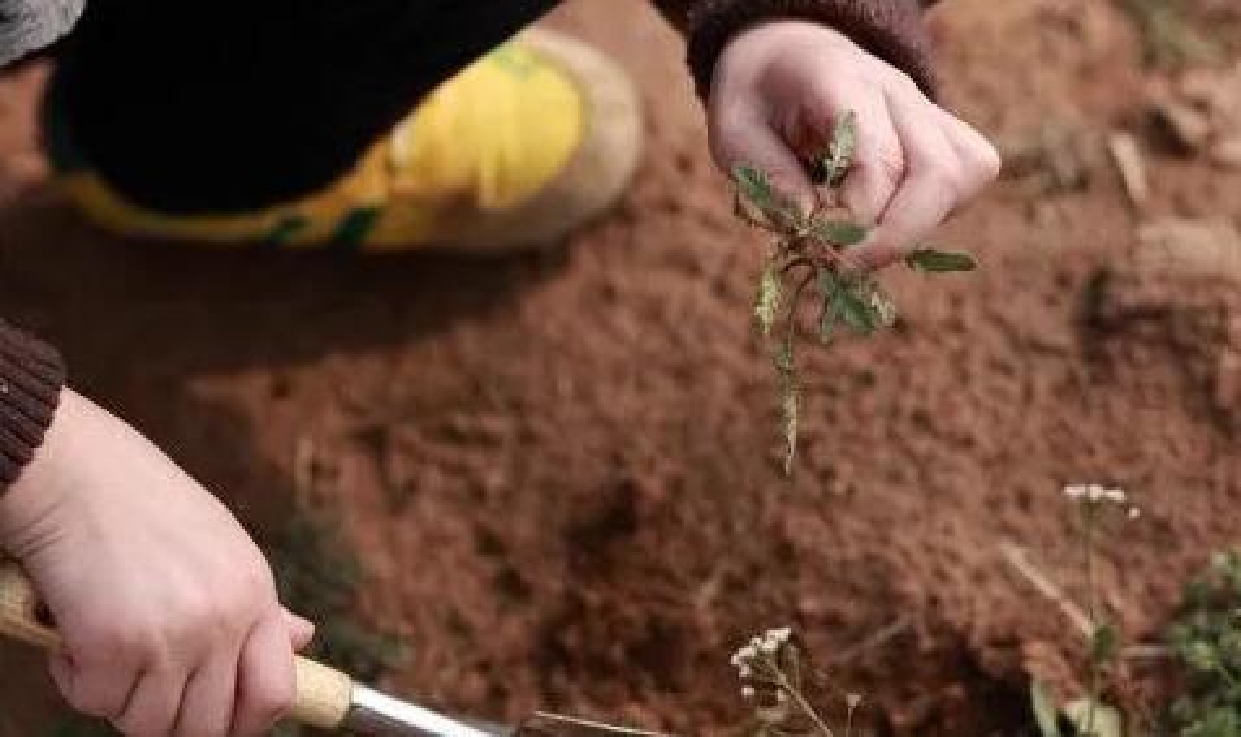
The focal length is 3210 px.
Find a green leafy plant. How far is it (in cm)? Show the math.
Pixel: (818, 269)
Opposite edges: (789, 472), (841, 115)
Size in the image = sqrt((841 - 789)^2 + (472 - 115)^2) = 361 px
Real size ≈ 12.0 cm
Distance from the camera = focal length * real size / size in the image = 3210 * 12.0 / 361 = 106.7 cm
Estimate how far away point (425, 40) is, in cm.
130.9
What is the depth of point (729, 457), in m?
1.380
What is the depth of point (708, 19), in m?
1.192
